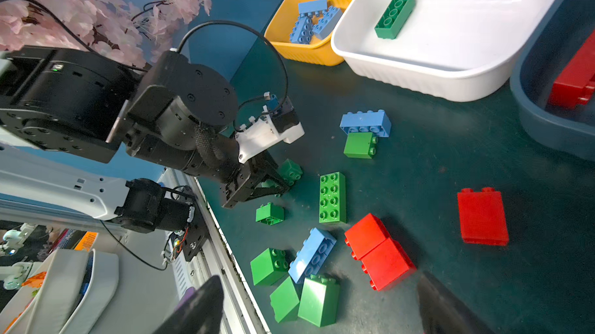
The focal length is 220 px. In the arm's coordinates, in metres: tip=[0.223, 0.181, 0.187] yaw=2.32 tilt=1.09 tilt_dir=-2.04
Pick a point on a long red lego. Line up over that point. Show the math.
Long red lego: at (366, 235)
Spot straight below the gripper: (407, 289)
Gap right in the picture ≈ -0.026 m
Gap up in the picture ≈ 0.049 m
Picture right, in the arm's axes = (cos(yaw), sin(yaw)) = (cos(2.32), sin(2.32)) = (-0.681, 0.732)
Picture up, in the arm's axes = (-sin(yaw), cos(yaw)) = (-0.732, -0.681)
Move = gap right × picture right + gap up × picture up = -0.026 × (-0.681, 0.732) + 0.049 × (-0.732, -0.681) = (-0.018, -0.052) m
Target = tip + move = (0.223, 0.181) + (-0.018, -0.052) = (0.205, 0.129) m
Length of the move = √((-0.018)² + (-0.052)²) = 0.055 m
Lined up before the move (within 0.02 m)? 0.055 ≥ 0.02, so no
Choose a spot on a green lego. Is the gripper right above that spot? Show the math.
Green lego: at (399, 9)
Spot straight below the gripper: (407, 289)
Gap right in the picture ≈ 0.070 m (as if seen from straight overhead; perspective puts the point's pixel left of the landing spot)
Gap up in the picture ≈ 0.366 m
Picture right, in the arm's axes = (cos(yaw), sin(yaw)) = (cos(2.32), sin(2.32)) = (-0.681, 0.732)
Picture up, in the arm's axes = (-sin(yaw), cos(yaw)) = (-0.732, -0.681)
Move = gap right × picture right + gap up × picture up = 0.070 × (-0.681, 0.732) + 0.366 × (-0.732, -0.681) = (-0.316, -0.198) m
Target = tip + move = (0.223, 0.181) + (-0.316, -0.198) = (-0.093, -0.017) m
Length of the move = √((-0.316)² + (-0.198)²) = 0.373 m
Lined up (within 0.02 m)? 0.373 ≥ 0.02, so no
